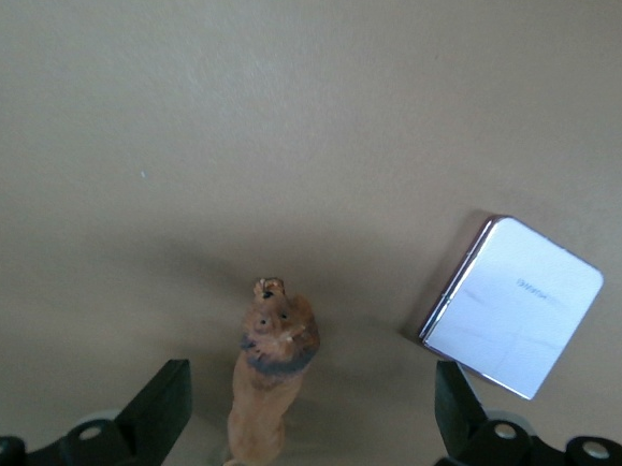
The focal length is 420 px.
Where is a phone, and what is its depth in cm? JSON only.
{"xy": [512, 305], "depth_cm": 23.1}
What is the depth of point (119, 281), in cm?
22.0
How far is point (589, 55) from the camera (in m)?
0.235
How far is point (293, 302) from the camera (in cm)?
18.2
